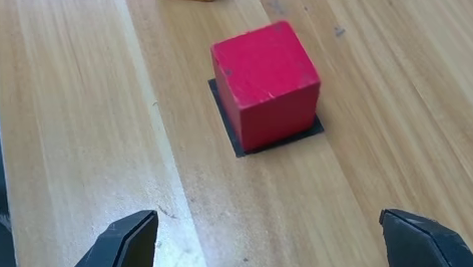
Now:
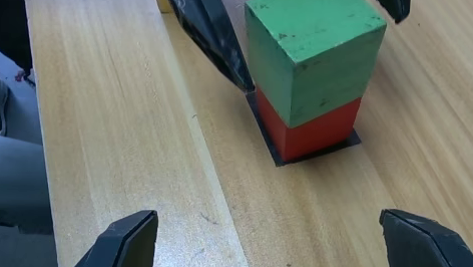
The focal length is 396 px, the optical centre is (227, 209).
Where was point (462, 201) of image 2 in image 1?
[423, 193]
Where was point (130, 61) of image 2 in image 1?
[90, 45]
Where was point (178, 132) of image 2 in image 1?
[138, 122]
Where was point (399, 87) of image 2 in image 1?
[366, 72]
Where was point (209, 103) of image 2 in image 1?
[171, 90]
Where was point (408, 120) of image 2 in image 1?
[373, 108]
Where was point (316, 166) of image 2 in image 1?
[277, 157]
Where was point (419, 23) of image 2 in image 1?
[391, 2]
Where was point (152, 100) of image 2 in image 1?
[112, 87]
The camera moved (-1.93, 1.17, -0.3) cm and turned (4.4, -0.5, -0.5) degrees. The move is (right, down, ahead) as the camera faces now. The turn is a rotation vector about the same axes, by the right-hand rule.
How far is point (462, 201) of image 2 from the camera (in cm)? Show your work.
Same point in image 1: (423, 193)
Lens distortion: small
With the camera's turn undone = (423, 193) rotated by (-4.4, 0.5, 0.5) degrees = (427, 225)
Disparity in x = 427 - 462 = -35 px
Pixels from centre = 427 - 227 = 200 px
Depth = (focal length * move right - pixels from centre * move ahead) / disparity = (396 * (-1.93) - 200 * (-0.3)) / (-35) = (-764.28 - (-60)) / (-35) = -704.28 / (-35) = 20.1 cm
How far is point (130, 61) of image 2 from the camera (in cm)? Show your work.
Same point in image 1: (90, 45)
Lens distortion: small
With the camera's turn undone = (90, 45) rotated by (-4.4, 0.5, 0.5) degrees = (99, 79)
Disparity in x = 99 - 130 = -31 px
Pixels from centre = 99 - 227 = -128 px
Depth = (focal length * move right - pixels from centre * move ahead) / disparity = (396 * (-1.93) - (-128) * (-0.3)) / (-31) = (-764.28 - 38.4) / (-31) = -802.68 / (-31) = 25.9 cm
